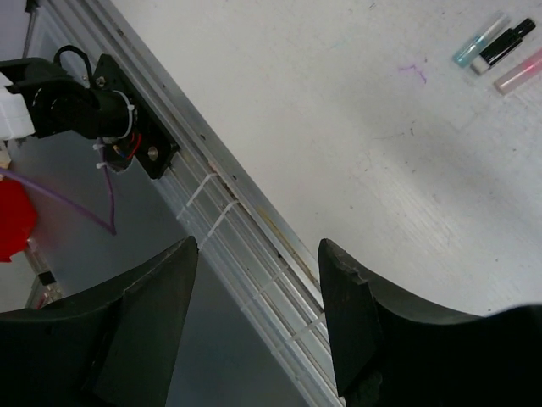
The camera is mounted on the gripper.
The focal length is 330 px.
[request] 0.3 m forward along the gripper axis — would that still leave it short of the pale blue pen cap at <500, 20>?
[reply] nope
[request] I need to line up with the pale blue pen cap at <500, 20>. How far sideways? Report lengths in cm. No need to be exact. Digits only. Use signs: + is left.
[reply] -17
